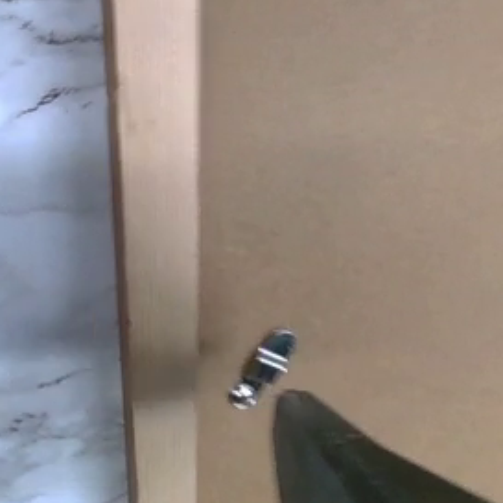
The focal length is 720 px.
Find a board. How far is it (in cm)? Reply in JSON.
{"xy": [450, 144], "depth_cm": 16.2}
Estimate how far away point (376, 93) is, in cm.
15.3
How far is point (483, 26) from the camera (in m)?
0.151
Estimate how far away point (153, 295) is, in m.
0.150
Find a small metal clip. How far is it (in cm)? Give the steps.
Position in the image: (262, 369)
Opposite edges: (236, 408), (291, 330)
Span in pixels = sqrt((291 - 236)^2 + (408 - 330)^2) = 95 px
True span ≈ 2.4 cm
Depth = focal length * true span / span in pixels = 720 * 2.4 / 95 = 18.2 cm
